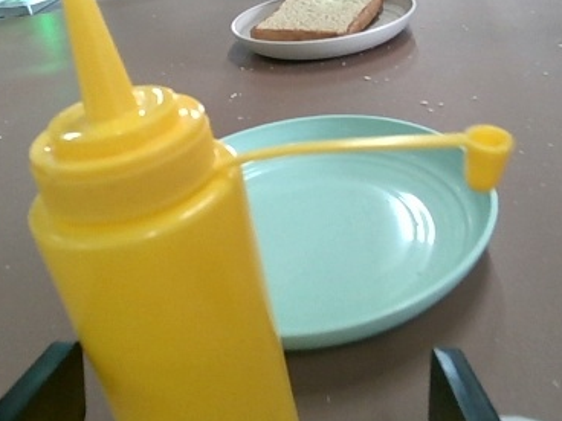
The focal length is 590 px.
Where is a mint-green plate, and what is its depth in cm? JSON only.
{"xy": [367, 234], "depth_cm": 31.7}
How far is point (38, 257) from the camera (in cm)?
35.0
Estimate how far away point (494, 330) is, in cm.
25.4
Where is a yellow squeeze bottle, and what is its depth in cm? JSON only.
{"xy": [139, 217], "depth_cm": 11.1}
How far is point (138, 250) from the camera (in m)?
0.11
